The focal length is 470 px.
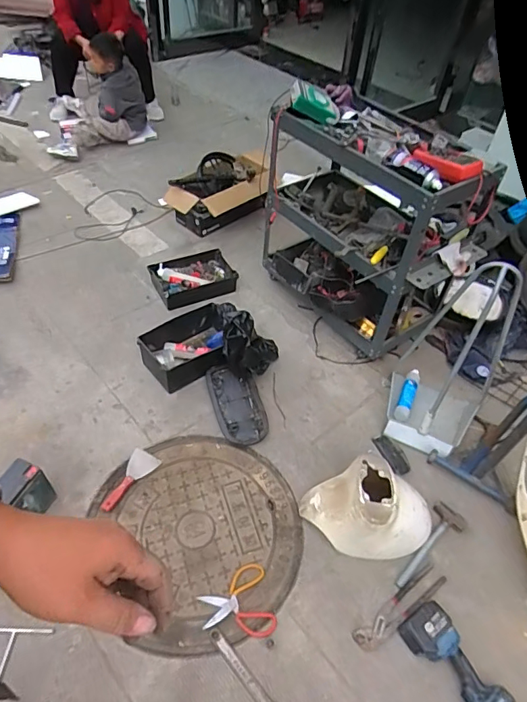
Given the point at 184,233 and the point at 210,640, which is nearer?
the point at 210,640

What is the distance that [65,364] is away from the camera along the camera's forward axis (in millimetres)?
1550

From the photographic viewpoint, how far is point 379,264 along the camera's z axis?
1453mm

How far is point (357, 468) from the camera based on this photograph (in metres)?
1.209

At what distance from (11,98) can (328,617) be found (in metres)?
2.693

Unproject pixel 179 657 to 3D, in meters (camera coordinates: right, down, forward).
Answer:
(-0.193, 0.703, 1.071)

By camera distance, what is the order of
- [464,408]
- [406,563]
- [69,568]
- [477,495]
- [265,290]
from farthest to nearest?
[265,290] > [464,408] > [477,495] > [406,563] > [69,568]

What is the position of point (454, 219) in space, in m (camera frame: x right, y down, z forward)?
(0.882, -0.610, 2.158)

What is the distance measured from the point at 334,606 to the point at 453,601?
319 mm

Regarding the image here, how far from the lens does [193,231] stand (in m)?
2.009

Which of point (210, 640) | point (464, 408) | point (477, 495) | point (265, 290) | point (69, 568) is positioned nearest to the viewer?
point (69, 568)

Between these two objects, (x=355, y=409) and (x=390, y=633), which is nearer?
(x=390, y=633)

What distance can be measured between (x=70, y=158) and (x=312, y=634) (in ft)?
7.010

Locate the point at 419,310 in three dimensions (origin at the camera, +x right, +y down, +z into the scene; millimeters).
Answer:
(589, -154, 1759)

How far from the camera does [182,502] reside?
4.299ft

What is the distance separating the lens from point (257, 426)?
1445 mm

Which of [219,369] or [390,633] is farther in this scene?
[219,369]

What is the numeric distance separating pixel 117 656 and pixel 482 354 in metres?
1.504

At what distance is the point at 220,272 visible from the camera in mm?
1862

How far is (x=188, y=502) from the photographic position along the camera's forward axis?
4.304ft

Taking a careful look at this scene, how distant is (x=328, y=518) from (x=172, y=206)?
1448 mm

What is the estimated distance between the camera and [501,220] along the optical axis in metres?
2.203

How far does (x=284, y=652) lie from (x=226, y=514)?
1.179 ft
